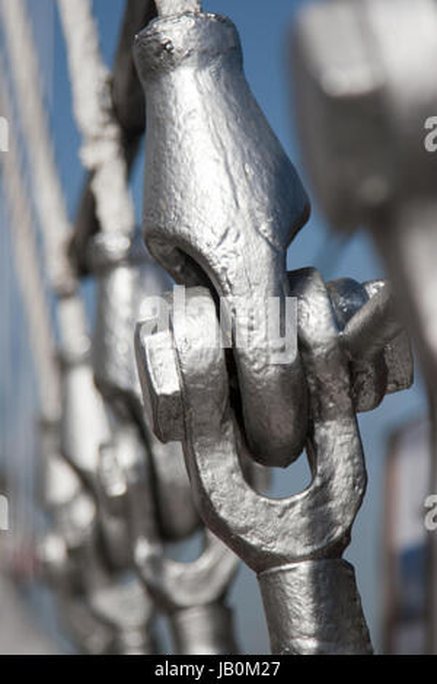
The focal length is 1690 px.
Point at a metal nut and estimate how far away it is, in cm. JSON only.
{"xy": [159, 382], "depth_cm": 63.6}
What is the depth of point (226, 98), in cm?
67.4
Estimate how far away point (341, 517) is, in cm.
64.3
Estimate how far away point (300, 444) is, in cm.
64.8
